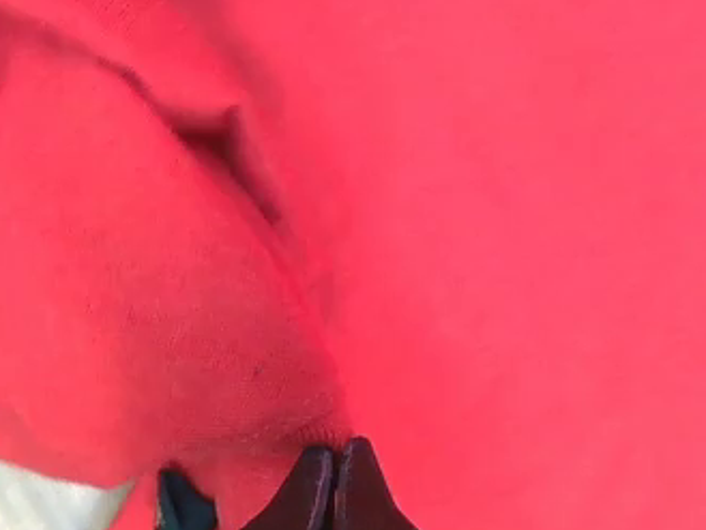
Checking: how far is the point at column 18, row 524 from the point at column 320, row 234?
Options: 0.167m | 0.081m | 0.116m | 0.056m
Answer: 0.116m
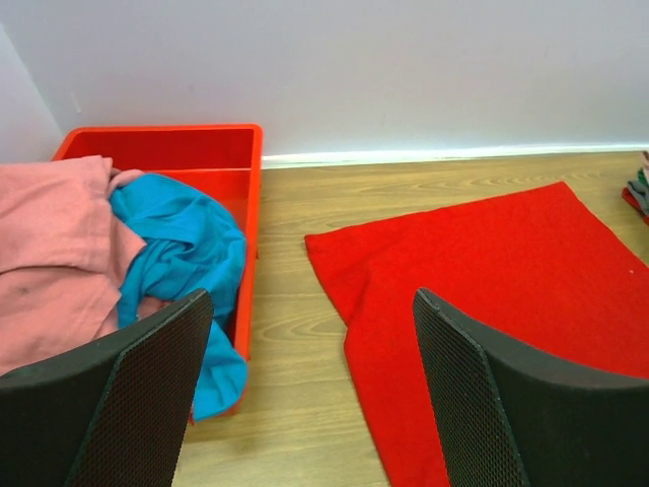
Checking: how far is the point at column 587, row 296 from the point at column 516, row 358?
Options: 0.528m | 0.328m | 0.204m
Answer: 0.528m
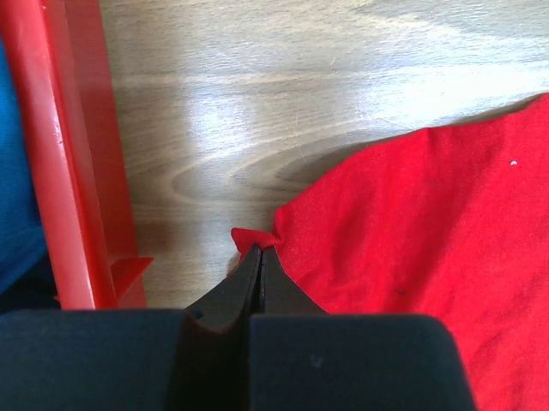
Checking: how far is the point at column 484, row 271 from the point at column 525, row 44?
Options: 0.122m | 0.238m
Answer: 0.122m
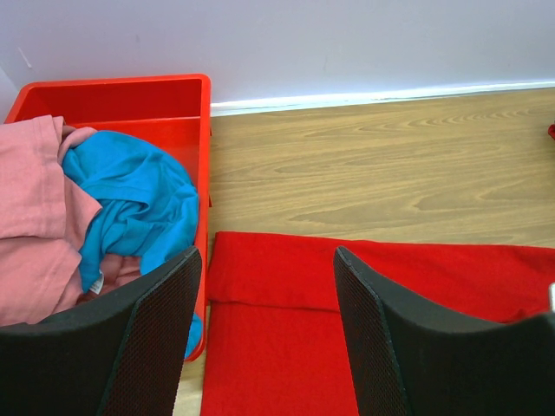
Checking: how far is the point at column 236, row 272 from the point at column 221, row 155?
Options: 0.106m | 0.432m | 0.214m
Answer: 0.214m
